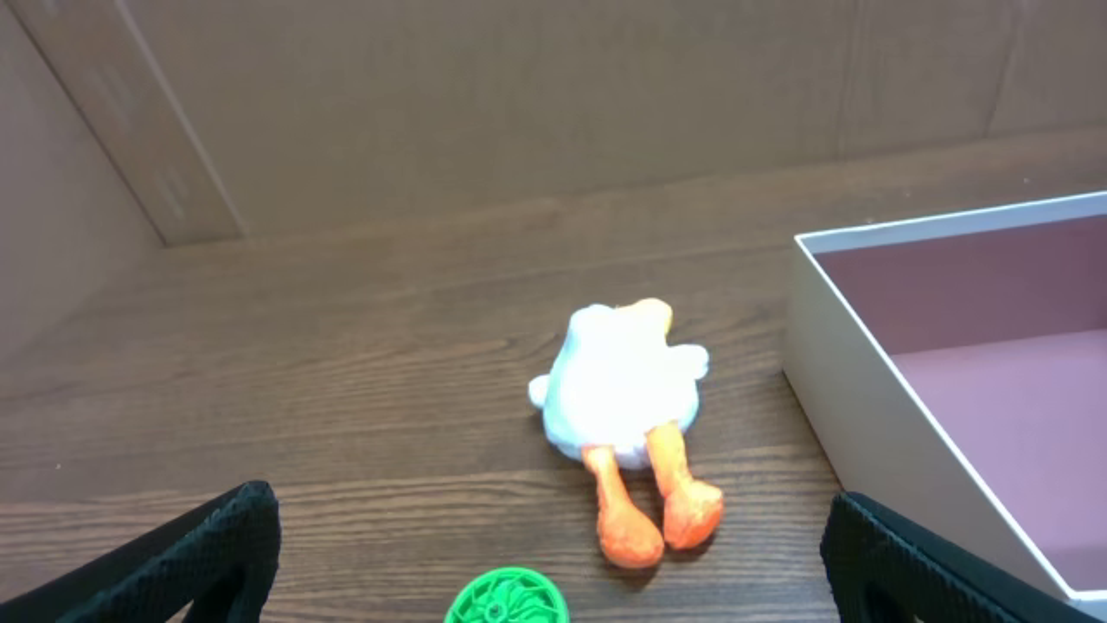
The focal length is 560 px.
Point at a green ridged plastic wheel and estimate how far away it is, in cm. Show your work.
Pixel: (509, 596)
Edge pixels: (459, 595), (561, 595)
Size in the image = 561 − 459 = 102 px
Physical size ≈ 4.3 cm
Depth = focal length × physical size ÷ size in the image = 560 × 4.3 ÷ 102 = 23.6 cm
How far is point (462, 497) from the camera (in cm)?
30.0
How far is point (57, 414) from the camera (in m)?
0.422
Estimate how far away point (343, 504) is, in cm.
30.9
